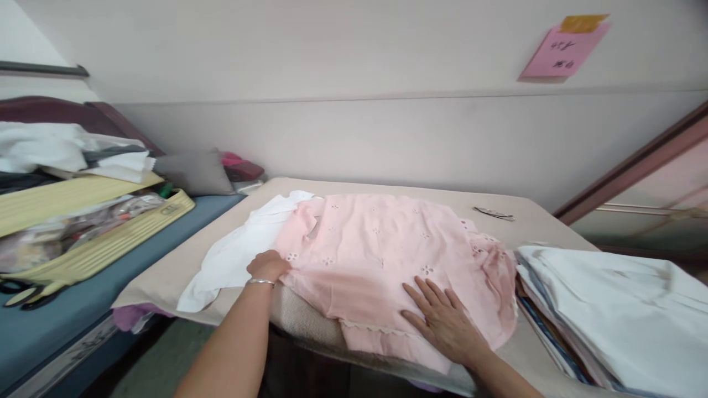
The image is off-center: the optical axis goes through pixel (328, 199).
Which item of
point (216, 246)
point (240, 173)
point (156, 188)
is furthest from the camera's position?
point (240, 173)

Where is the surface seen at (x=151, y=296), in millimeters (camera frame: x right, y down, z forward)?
(-460, 335, 455)

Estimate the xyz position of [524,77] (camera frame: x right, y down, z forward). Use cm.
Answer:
(63.4, -52.7, 56.6)

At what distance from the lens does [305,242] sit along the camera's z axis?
56.3cm

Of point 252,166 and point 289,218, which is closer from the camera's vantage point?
point 289,218

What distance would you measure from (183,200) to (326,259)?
67.7 cm

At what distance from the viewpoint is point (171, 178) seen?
0.805m

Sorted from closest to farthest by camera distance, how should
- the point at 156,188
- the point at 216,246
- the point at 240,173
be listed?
1. the point at 216,246
2. the point at 156,188
3. the point at 240,173

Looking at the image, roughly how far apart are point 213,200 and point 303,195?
1.460 ft

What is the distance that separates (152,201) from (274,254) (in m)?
0.529

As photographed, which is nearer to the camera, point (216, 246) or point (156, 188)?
point (216, 246)

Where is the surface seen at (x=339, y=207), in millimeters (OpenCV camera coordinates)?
(46, 42, 727)

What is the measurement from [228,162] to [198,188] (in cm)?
24.5

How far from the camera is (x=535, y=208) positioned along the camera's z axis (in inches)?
29.48

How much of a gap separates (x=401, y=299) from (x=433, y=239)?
10.76 inches

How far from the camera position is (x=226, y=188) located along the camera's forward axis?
86.3 cm

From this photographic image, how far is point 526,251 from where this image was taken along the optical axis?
17.48 inches

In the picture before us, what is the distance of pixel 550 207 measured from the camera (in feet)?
2.686

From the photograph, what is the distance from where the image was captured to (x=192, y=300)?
40.5cm

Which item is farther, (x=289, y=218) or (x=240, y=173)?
(x=240, y=173)

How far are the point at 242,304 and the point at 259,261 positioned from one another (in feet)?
0.413

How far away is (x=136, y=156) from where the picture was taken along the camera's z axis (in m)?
0.570

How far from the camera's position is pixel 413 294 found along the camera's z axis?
0.414 m
